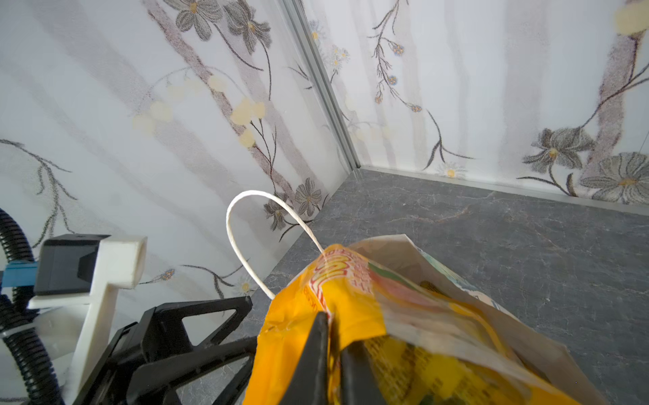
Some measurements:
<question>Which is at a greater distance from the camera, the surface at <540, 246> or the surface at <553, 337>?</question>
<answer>the surface at <540, 246></answer>
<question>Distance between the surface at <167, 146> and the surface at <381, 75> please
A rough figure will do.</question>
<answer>about 48 centimetres</answer>
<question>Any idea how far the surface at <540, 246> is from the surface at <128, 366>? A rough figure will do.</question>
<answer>about 55 centimetres</answer>
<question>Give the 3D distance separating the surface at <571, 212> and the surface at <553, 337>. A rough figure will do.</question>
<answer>about 23 centimetres</answer>
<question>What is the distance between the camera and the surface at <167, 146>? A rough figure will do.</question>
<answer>about 44 centimetres</answer>
